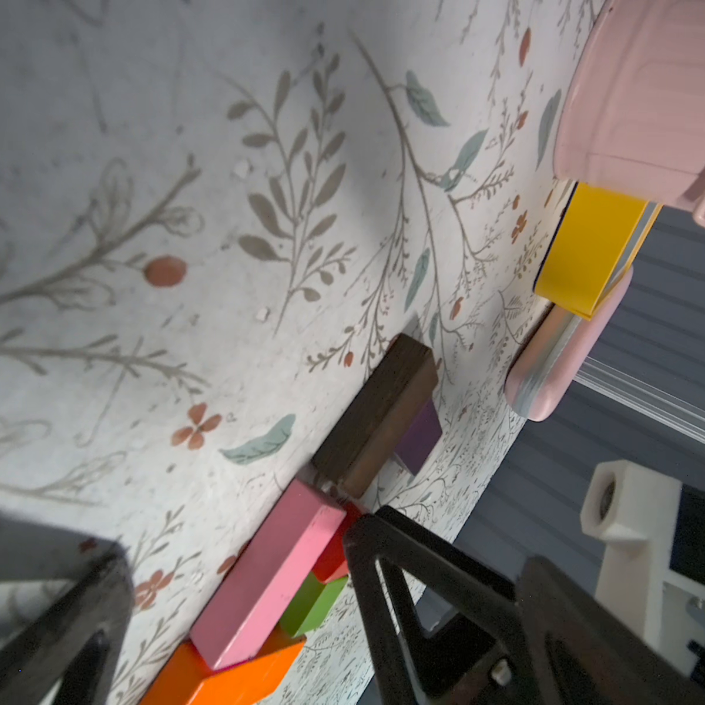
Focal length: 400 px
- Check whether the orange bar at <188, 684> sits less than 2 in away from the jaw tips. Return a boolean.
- False
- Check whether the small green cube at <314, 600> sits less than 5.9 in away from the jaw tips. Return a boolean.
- True
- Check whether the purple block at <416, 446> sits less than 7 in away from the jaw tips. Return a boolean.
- True
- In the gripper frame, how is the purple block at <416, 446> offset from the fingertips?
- Right by 1.7 in; down by 1.5 in; forward by 3.6 in
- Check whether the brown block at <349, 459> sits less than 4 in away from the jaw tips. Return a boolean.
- True
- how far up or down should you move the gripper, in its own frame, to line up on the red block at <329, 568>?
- Down by 2.2 in
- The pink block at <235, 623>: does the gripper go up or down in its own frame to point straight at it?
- Down
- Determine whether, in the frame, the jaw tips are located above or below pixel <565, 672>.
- Above
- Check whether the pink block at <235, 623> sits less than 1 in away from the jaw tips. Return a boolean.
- False
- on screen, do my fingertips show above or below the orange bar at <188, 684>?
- Above
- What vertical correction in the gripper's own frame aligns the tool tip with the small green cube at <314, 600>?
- Down by 3.4 in
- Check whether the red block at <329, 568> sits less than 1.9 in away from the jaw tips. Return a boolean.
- False
